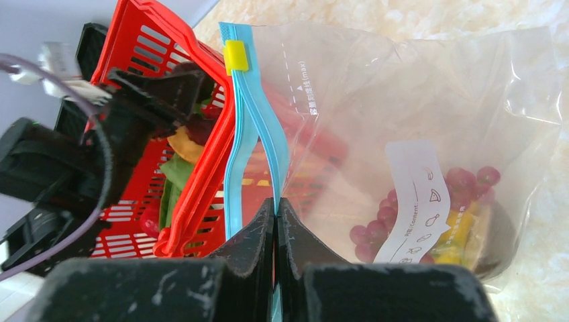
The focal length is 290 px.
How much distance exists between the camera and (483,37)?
314 mm

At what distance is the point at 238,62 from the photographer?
5.49 inches

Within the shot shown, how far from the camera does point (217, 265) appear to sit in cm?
3.5

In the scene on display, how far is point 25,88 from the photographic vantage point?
77.4cm

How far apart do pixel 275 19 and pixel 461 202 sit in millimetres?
432

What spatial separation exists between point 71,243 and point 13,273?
0.050m

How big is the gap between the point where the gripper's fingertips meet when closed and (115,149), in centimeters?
25.7

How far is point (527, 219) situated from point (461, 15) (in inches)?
9.15

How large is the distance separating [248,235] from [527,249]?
0.308 m

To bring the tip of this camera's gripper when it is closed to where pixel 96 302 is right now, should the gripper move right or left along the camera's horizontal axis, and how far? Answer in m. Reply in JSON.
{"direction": "left", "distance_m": 0.016}

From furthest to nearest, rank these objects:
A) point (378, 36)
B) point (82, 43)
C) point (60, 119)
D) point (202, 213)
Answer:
point (60, 119) → point (82, 43) → point (378, 36) → point (202, 213)

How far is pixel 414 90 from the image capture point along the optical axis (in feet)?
1.159

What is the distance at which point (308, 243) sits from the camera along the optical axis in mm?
88

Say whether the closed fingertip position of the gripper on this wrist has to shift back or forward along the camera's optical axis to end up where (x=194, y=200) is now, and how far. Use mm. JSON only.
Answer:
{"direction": "forward", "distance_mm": 78}

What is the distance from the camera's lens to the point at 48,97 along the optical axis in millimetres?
811

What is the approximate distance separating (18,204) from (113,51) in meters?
0.556

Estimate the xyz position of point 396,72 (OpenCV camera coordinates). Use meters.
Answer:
(0.141, -0.114, 0.364)

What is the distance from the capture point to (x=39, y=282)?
297 mm

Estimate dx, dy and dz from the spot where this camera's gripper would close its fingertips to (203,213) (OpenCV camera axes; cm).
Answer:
(-6.3, 2.1, 9.0)

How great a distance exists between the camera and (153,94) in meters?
0.338

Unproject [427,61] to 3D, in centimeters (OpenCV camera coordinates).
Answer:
(17.4, -12.4, 35.0)

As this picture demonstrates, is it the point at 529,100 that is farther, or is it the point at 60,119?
the point at 60,119

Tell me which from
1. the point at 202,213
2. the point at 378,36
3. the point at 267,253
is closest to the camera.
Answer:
the point at 267,253

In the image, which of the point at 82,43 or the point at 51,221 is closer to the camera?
the point at 51,221

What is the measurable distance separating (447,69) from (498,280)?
23.3cm

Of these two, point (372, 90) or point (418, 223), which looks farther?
point (372, 90)

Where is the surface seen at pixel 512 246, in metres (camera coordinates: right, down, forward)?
(0.223, 0.082, 0.280)
